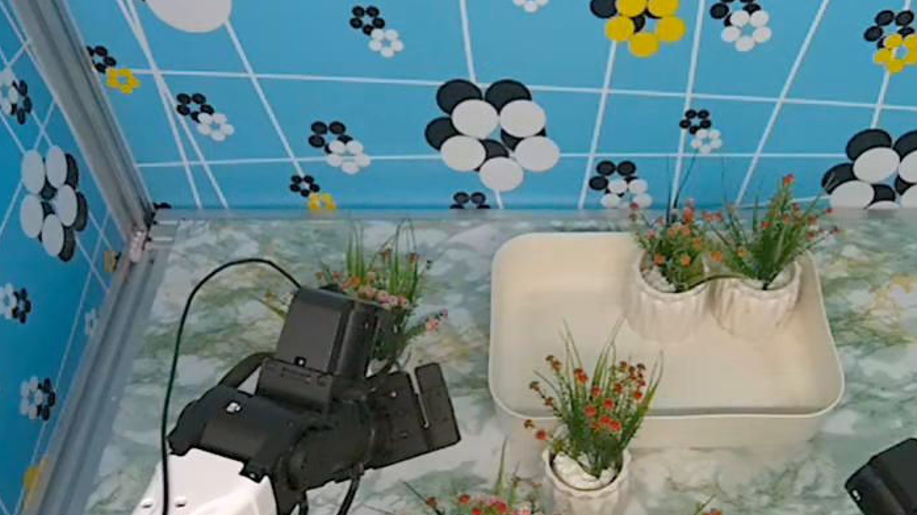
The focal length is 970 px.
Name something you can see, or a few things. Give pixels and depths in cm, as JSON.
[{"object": "orange flower pot", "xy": [790, 222], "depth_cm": 103.1}]
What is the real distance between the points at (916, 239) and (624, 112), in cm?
40.0
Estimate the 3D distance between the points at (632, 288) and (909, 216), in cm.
43.1
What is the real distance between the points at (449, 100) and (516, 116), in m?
0.08
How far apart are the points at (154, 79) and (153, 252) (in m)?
0.23
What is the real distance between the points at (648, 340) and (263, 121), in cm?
52.9
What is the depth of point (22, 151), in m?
1.02
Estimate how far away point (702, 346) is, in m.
1.10
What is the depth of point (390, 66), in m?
1.10
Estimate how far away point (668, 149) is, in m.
1.21
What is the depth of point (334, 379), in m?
0.62
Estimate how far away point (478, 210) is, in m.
1.26
